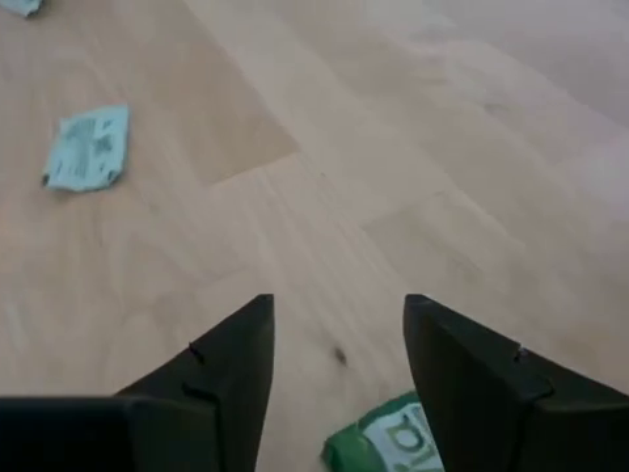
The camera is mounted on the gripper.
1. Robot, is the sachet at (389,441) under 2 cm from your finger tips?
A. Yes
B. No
B
